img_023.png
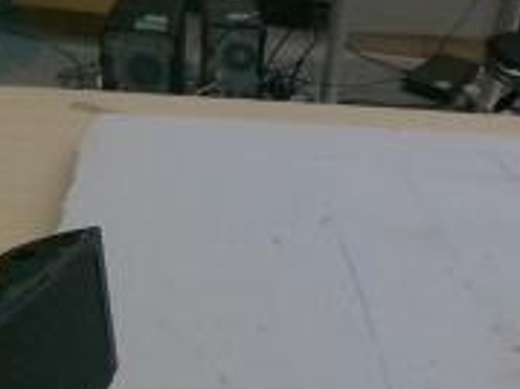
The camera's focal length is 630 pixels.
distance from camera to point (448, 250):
31.1 centimeters
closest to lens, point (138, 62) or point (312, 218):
point (312, 218)
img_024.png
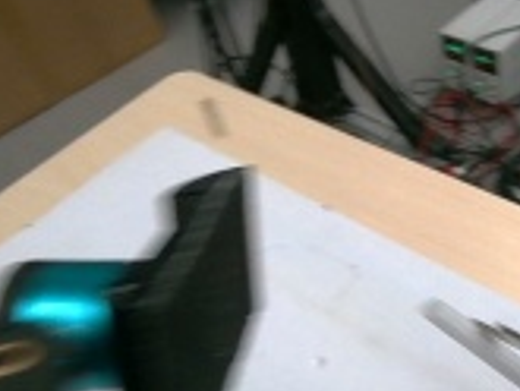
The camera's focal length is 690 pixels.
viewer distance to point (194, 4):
237.3 centimeters
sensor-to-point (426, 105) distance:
160.5 centimeters
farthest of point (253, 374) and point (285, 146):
point (285, 146)
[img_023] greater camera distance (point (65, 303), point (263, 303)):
point (263, 303)
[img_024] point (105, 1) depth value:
206.9 centimeters
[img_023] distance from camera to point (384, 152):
40.1 centimeters
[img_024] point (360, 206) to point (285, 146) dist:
10.8 centimeters
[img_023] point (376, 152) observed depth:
40.0 centimeters
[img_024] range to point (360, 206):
48.4 centimeters
